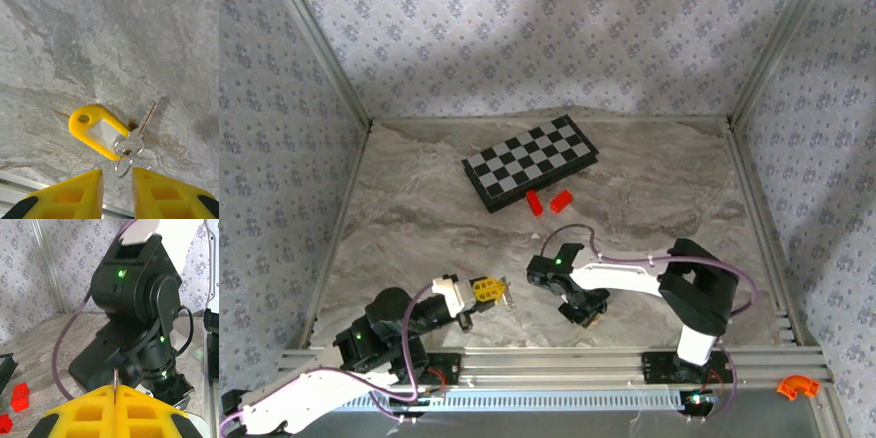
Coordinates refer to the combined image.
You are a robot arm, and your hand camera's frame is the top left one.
What's the fingertip-to-target distance if the target is the silver key at <140, 128>?
Answer:
2.9 cm
What's the fingertip-to-target distance if the target is the yellow key tag at <95, 130>?
Answer:
2.7 cm
